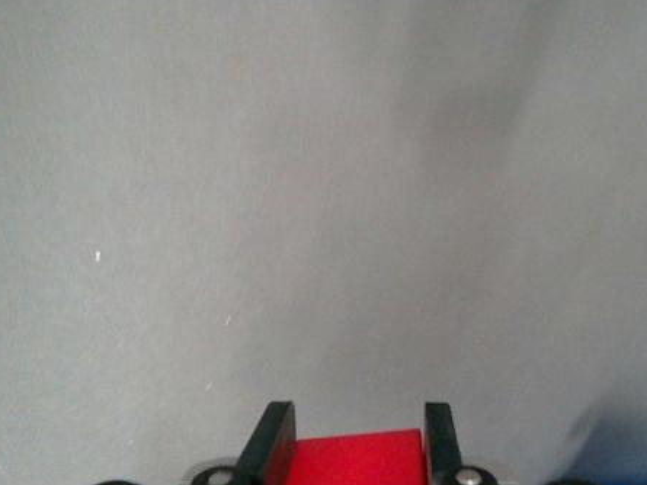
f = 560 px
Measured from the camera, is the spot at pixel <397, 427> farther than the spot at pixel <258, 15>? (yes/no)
Yes
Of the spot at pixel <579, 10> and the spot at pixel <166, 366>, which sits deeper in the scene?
spot at pixel <166, 366>
